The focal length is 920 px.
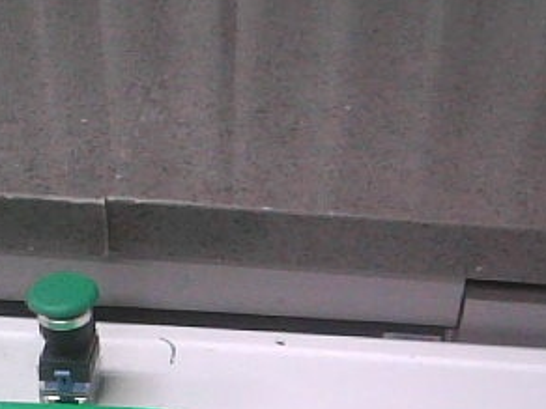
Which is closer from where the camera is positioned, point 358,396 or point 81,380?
point 81,380

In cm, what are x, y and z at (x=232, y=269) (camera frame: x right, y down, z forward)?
(-2.6, 4.2, 58.6)

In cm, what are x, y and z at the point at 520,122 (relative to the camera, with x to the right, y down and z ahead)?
(18.6, -6.1, 69.9)

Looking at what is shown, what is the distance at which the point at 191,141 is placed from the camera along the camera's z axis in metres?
0.635

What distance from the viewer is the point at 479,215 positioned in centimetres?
56.4

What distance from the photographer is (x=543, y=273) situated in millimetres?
568

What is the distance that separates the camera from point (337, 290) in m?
0.593

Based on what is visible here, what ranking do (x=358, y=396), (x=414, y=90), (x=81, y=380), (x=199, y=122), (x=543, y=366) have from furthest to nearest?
(x=414, y=90) > (x=199, y=122) > (x=543, y=366) > (x=358, y=396) > (x=81, y=380)

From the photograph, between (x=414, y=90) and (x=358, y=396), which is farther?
(x=414, y=90)

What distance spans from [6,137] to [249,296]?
195 millimetres

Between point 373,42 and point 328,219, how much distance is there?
331 mm

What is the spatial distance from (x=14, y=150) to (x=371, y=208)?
0.774 feet

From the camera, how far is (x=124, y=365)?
56.8cm

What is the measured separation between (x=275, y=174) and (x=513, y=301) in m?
0.175

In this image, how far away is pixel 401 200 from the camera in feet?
1.889

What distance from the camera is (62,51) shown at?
770mm

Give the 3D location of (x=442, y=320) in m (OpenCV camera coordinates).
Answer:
(0.112, 0.077, 0.603)

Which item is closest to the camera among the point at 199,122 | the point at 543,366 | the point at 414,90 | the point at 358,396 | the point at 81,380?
the point at 81,380

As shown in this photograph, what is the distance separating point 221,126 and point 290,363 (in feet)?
0.600

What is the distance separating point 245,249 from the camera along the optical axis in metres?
0.568

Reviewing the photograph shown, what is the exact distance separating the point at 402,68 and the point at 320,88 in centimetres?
9.0

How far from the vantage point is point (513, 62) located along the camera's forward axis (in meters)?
0.814

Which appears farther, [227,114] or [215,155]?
[227,114]
